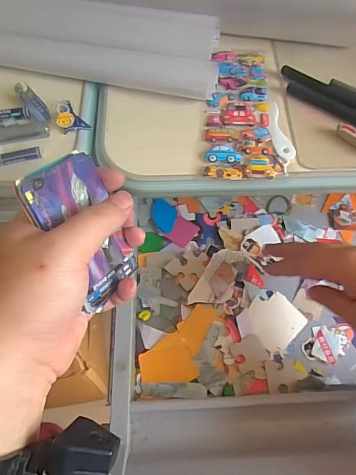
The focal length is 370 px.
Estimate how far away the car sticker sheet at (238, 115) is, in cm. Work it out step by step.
Opposite edges: (243, 54), (243, 178)
Physical size parallel to the image plane ≈ 11.0 cm
Size in the image = 178 − 54 = 124 px
Depth = focal length × physical size / size in the image = 370 × 11.0 / 124 = 32.8 cm
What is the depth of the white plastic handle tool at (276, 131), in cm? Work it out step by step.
Opposite edges: (269, 105), (292, 160)
Physical size parallel to the image plane ≈ 5.1 cm
Size in the image = √((292 − 269)² + (160 − 105)²) = 60 px
Depth = focal length × physical size / size in the image = 370 × 5.1 / 60 = 31.4 cm
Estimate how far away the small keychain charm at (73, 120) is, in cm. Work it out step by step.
Opposite edges: (61, 101), (87, 130)
Physical size parallel to the image plane ≈ 3.4 cm
Size in the image = √((87 − 61)² + (130 − 101)²) = 39 px
Depth = focal length × physical size / size in the image = 370 × 3.4 / 39 = 32.3 cm
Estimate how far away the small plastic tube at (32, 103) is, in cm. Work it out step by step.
Opposite edges: (19, 82), (46, 123)
Physical size parallel to the image plane ≈ 4.4 cm
Size in the image = √((46 − 19)² + (123 − 82)²) = 49 px
Depth = focal length × physical size / size in the image = 370 × 4.4 / 49 = 33.2 cm
